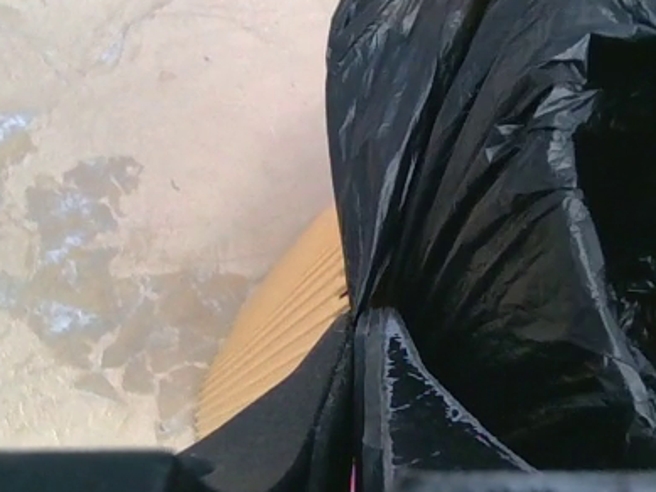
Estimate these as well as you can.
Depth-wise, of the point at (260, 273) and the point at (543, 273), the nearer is the point at (543, 273).
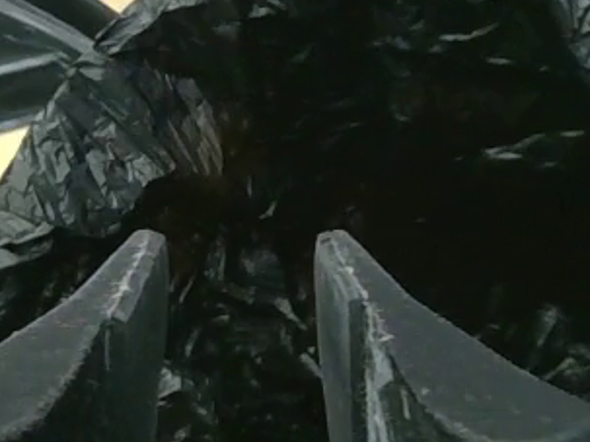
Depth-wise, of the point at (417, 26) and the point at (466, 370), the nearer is the point at (466, 370).
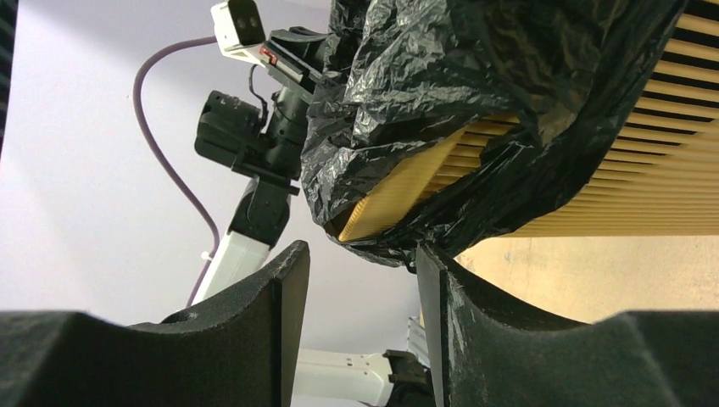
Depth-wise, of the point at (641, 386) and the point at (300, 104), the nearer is the point at (641, 386).
